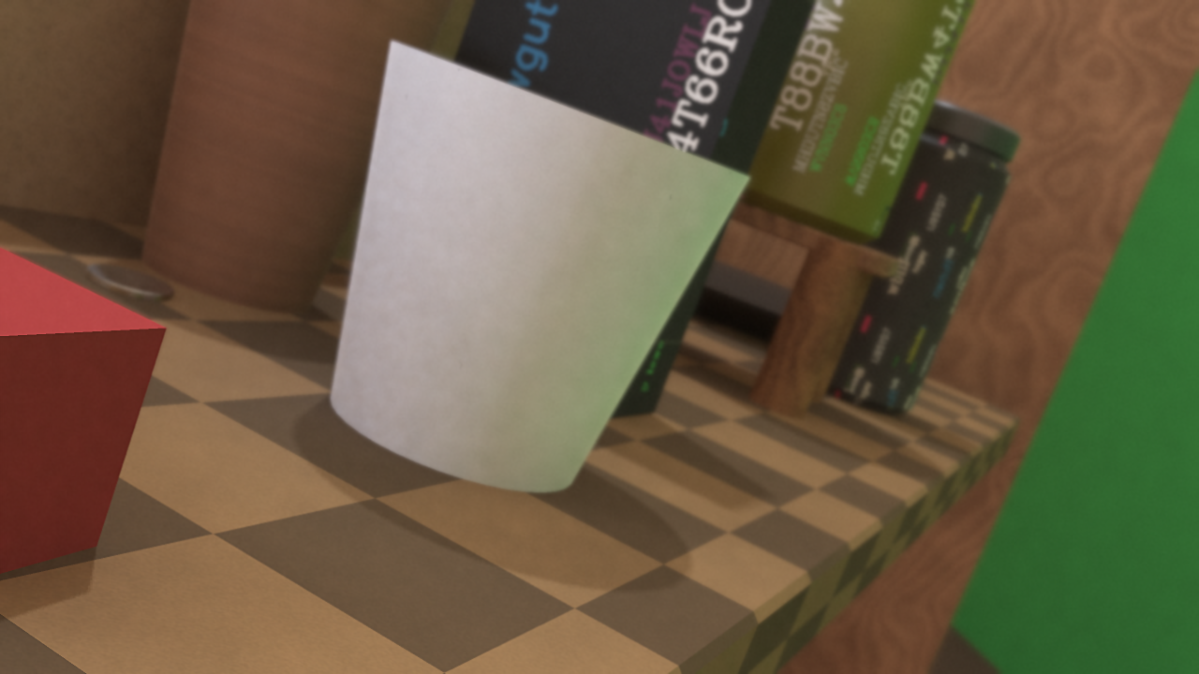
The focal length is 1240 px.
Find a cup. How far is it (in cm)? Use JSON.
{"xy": [510, 272], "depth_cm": 25.3}
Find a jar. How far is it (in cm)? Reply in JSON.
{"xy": [929, 255], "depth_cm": 57.8}
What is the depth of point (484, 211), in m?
0.250
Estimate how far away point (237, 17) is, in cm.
32.3
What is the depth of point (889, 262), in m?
0.492
